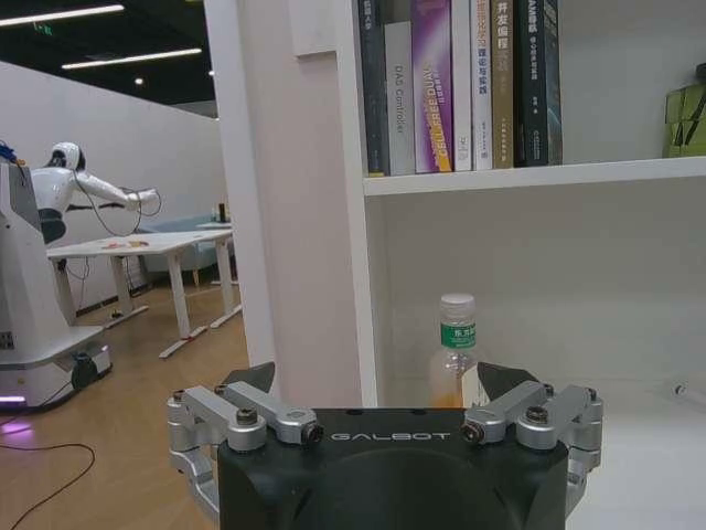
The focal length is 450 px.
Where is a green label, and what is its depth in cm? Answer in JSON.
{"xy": [457, 337], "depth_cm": 50.5}
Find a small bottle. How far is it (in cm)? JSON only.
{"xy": [455, 359], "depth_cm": 50.9}
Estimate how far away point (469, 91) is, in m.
0.473
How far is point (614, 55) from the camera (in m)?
0.606
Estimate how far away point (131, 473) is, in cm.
172.9
